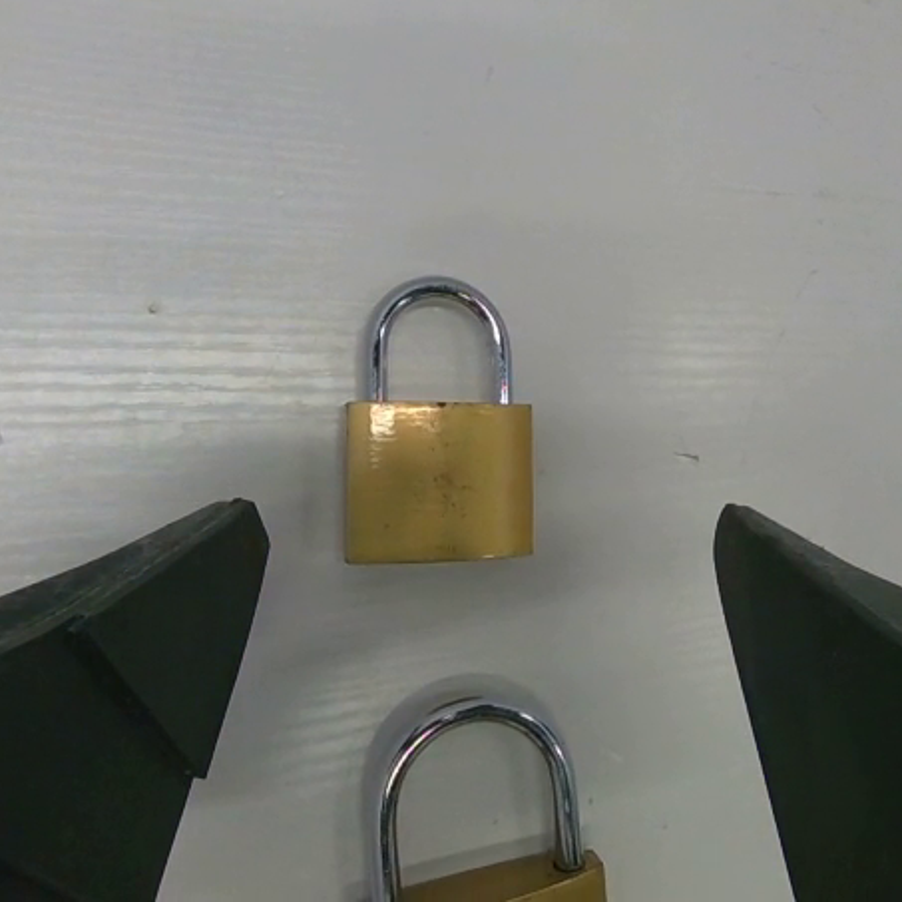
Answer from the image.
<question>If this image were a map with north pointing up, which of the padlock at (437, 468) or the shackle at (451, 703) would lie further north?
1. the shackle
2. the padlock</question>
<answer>2.</answer>
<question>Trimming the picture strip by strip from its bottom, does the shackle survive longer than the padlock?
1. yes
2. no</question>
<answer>2.</answer>
